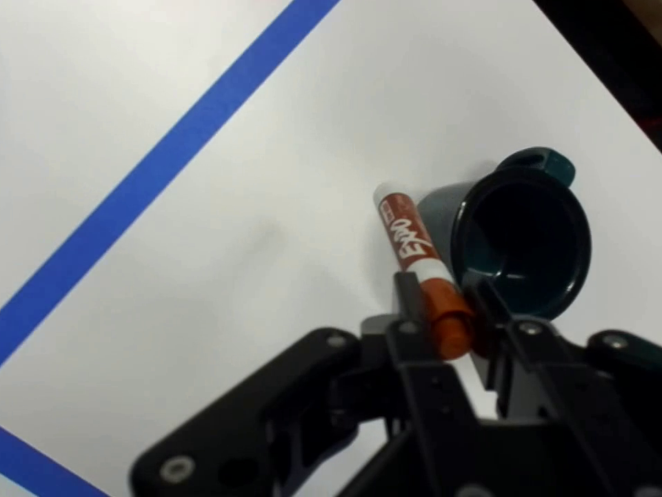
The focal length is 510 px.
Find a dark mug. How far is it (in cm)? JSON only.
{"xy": [506, 221], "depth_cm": 36.3}
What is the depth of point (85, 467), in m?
0.341
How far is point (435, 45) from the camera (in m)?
0.397
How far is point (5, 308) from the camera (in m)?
0.326
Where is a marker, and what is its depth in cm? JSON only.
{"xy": [448, 311], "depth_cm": 14.9}
